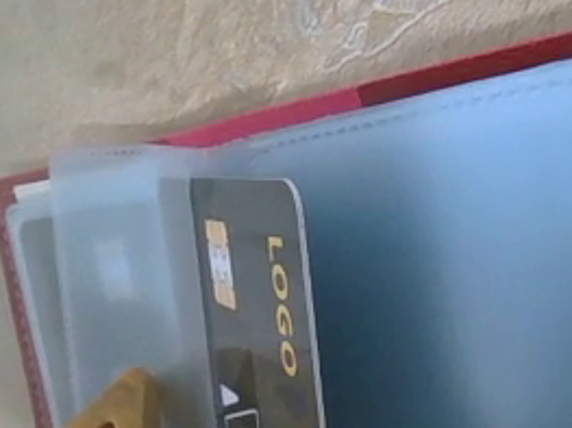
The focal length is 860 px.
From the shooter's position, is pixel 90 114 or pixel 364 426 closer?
pixel 364 426

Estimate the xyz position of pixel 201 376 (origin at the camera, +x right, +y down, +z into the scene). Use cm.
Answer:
(-1.2, 2.4, 12.3)

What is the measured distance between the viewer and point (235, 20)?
0.124m

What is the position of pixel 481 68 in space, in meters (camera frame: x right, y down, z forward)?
(0.022, -0.016, 0.096)

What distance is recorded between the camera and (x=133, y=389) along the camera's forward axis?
5.18 inches

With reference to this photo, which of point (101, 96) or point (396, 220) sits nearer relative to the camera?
point (396, 220)

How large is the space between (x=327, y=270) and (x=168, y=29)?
0.163ft

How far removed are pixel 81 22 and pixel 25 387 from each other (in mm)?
88

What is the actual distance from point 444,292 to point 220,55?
0.053 m

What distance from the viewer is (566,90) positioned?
8.2cm

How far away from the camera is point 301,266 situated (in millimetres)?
89

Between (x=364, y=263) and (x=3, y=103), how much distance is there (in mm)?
103

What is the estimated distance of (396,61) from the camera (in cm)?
10.5

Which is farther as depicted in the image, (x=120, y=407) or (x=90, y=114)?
(x=90, y=114)

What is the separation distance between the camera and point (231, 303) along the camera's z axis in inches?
4.20

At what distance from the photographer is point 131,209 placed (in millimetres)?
133

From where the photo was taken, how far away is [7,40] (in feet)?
0.562

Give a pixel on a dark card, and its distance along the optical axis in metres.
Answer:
(268, 398), 0.099 metres
